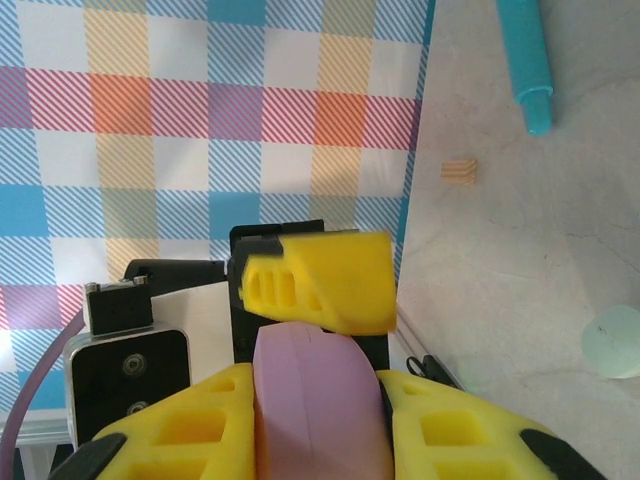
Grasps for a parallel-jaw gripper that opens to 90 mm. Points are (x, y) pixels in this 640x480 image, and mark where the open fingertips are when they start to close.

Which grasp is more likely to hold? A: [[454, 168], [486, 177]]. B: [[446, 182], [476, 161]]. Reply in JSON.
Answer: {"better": "B", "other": "finger_hits_object"}

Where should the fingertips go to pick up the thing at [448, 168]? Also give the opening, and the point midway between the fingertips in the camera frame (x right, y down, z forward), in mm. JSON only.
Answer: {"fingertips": [[457, 191], [462, 152]], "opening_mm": 50, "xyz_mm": [186, -89, 503]}

